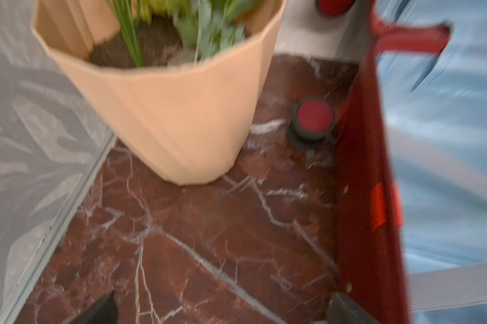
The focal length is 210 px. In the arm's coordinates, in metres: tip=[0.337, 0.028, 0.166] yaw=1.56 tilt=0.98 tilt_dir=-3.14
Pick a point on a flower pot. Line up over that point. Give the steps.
Flower pot: pixel (180, 112)
Going straight down, the gripper lands at: (225, 308)
Gap right in the picture ≈ -0.030 m
Gap up in the picture ≈ 0.116 m
Picture right, in the arm's axes = (cos(yaw), sin(yaw)) = (cos(1.56), sin(1.56)) = (0.011, 1.000)
Picture up, in the arm's axes = (-sin(yaw), cos(yaw)) = (-1.000, 0.011)
Move = gap right × picture right + gap up × picture up = -0.030 × (0.011, 1.000) + 0.116 × (-1.000, 0.011) = (-0.116, -0.029) m
New position = tip + move = (0.337, 0.028) + (-0.116, -0.029) = (0.221, -0.001) m
Length of the move = √((-0.116)² + (-0.029)²) = 0.120 m
Lined up already (within 0.02 m)? 0.120 ≥ 0.02, so no
